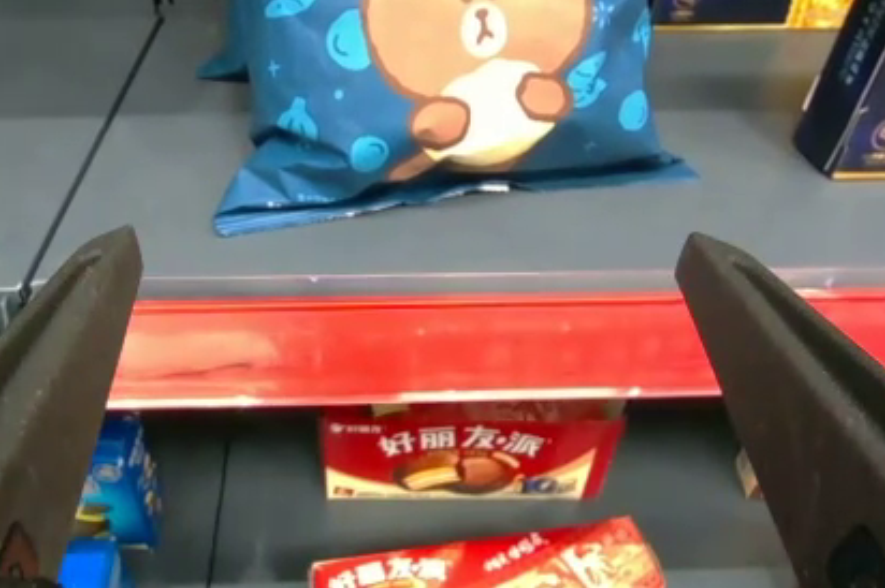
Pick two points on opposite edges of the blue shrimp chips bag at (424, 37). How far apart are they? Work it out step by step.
True size ≈ 15.5 cm
Endpoints: (248, 60), (647, 10)
Apparent size = √((647 − 248)² + (60 − 10)²) = 402 px
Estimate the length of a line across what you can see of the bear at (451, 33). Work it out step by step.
True size ≈ 8.4 cm
Endpoints: (368, 41), (591, 22)
Apparent size = √((591 − 368)² + (41 − 22)²) = 224 px
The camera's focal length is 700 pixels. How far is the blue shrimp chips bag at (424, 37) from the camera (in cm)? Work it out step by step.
Distance from the camera = focal length × true size ÷ apparent size = 700 × 15.5 ÷ 402 = 27.0 cm
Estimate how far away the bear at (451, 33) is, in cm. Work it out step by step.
Distance from the camera = focal length × true size ÷ apparent size = 700 × 8.4 ÷ 224 = 26.2 cm
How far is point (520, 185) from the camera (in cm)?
29.5
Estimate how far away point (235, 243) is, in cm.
27.0
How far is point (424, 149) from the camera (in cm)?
25.9
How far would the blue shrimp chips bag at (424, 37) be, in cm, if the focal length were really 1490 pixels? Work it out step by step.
Distance from the camera = focal length × true size ÷ apparent size = 1490 × 15.5 ÷ 402 = 57.5 cm
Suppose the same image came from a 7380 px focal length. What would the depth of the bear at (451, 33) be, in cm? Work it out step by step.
Distance from the camera = focal length × true size ÷ apparent size = 7380 × 8.4 ÷ 224 = 276.8 cm
